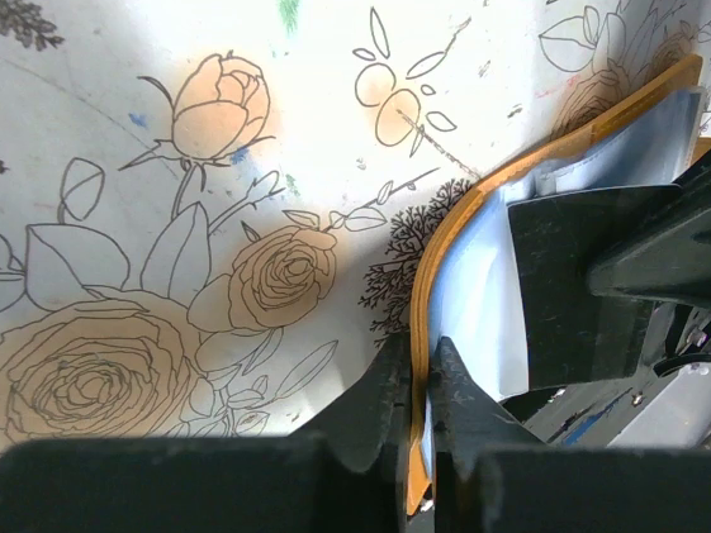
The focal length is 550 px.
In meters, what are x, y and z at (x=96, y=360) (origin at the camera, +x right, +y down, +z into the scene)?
(-0.047, 0.017, 0.107)

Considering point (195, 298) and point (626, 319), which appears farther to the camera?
point (626, 319)

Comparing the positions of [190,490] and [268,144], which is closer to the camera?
[190,490]

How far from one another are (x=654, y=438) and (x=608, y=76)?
0.41 meters

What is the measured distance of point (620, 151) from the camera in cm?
16.4

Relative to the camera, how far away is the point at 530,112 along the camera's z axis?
0.469ft

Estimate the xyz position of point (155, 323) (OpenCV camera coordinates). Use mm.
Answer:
(-38, 11, 110)

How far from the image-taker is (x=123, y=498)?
33 millimetres

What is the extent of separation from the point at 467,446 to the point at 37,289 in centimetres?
7.3

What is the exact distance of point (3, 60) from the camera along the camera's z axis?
7.8cm

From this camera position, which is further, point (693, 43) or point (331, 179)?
point (693, 43)

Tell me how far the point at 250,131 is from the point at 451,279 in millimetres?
68

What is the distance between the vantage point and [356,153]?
0.384 feet

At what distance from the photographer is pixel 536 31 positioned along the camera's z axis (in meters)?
0.13

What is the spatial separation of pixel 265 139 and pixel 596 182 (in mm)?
110

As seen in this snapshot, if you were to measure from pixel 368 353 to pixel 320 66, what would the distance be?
0.262ft

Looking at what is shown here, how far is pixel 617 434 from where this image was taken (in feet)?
1.17

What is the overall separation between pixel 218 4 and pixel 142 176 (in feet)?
0.10

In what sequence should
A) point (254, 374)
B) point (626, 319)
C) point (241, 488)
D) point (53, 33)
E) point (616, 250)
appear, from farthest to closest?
1. point (626, 319)
2. point (616, 250)
3. point (254, 374)
4. point (53, 33)
5. point (241, 488)

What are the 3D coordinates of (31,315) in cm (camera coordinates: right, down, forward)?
(-5.3, 0.8, 9.6)

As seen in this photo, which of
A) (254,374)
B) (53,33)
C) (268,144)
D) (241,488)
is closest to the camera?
(241,488)

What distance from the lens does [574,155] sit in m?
0.16

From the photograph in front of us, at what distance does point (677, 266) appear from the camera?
154 millimetres
